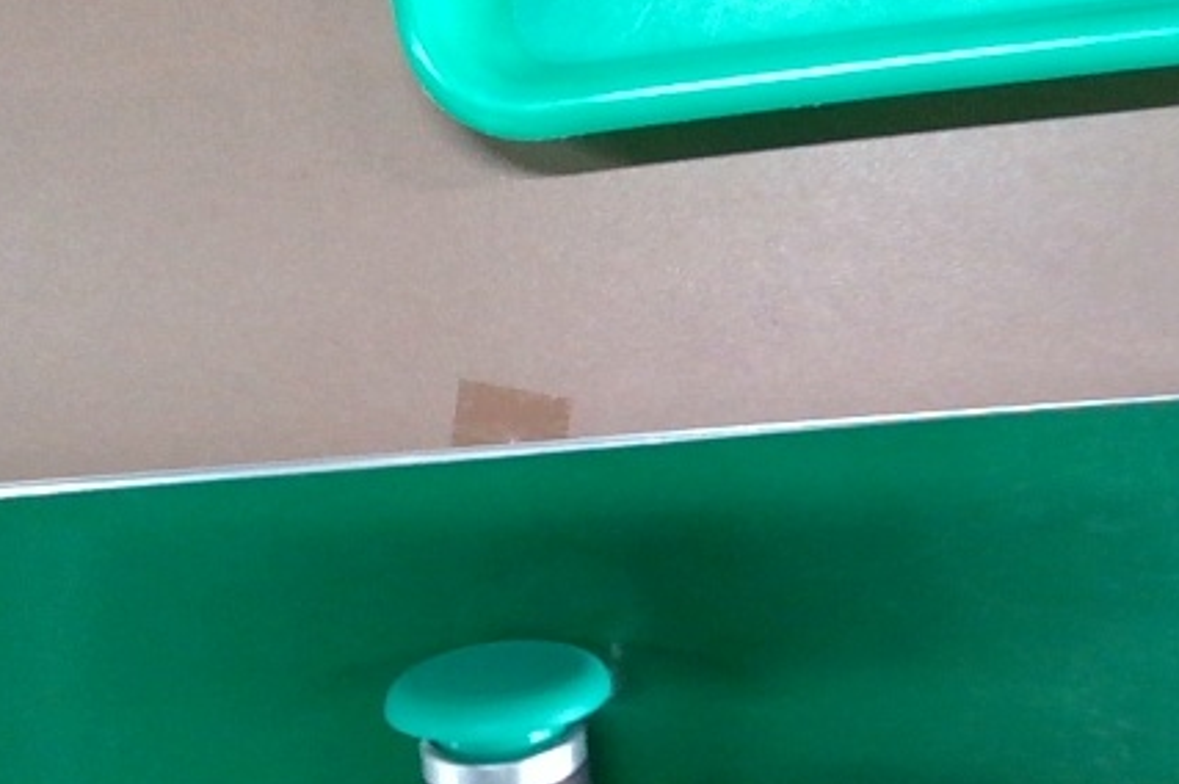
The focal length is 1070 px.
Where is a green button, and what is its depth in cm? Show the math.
Pixel: (490, 702)
Edges: (387, 701), (606, 701)
Size in the image = 606 - 387 = 219 px
Physical size ≈ 3.8 cm
Depth = focal length · physical size / size in the image = 1070 · 3.8 / 219 = 18.6 cm
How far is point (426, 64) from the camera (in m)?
0.236
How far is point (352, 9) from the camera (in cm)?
26.1
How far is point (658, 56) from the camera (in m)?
0.251
